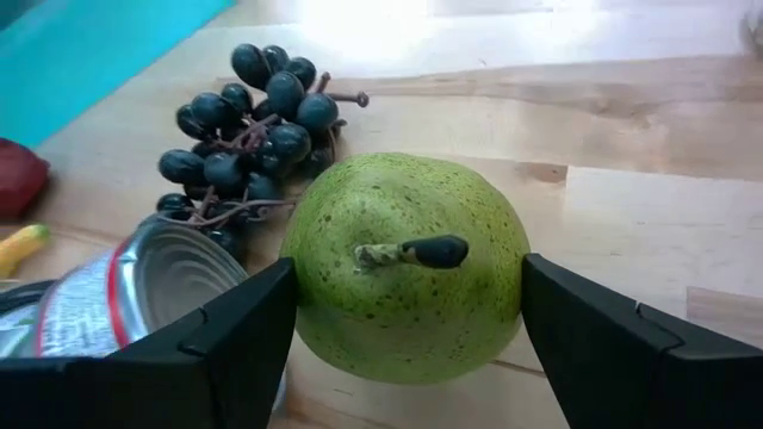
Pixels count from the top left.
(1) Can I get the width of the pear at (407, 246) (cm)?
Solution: 6.5 centimetres
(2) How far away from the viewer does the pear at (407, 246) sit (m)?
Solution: It's 0.080 metres away.
